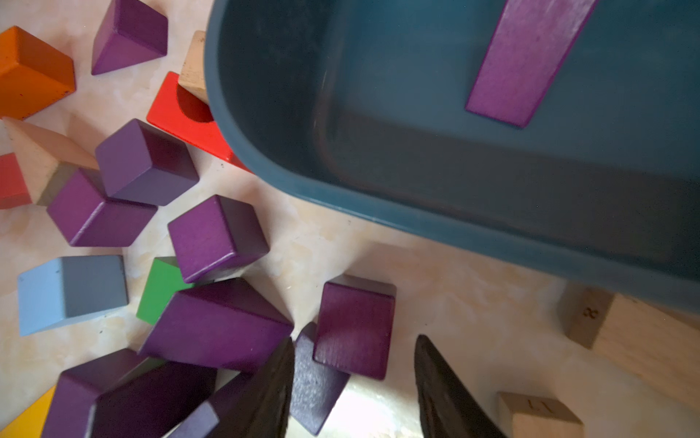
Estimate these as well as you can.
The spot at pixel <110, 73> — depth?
Around 17.7 centimeters.
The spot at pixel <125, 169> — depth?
Around 12.5 centimeters.
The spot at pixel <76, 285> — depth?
Around 12.8 centimeters.
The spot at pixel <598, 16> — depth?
Around 11.8 centimeters.
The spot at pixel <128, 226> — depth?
Around 14.4 centimeters.
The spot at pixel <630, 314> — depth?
Around 9.2 centimeters.
